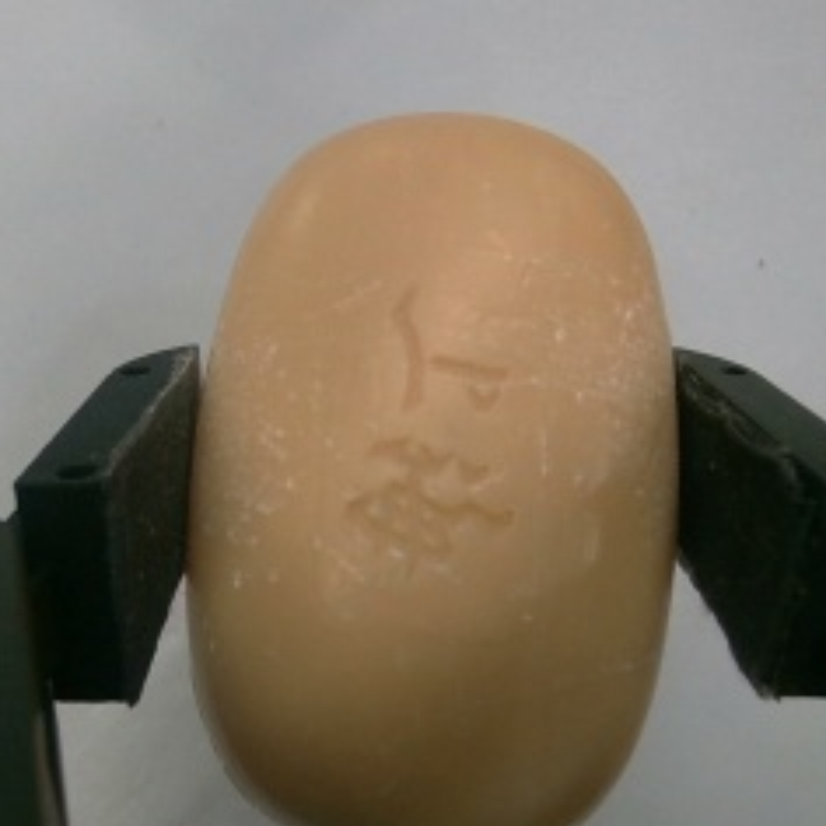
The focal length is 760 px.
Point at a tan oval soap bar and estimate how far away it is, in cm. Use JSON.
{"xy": [435, 463], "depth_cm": 7.5}
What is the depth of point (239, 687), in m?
0.08
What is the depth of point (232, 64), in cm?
18.7
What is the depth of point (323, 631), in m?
0.07
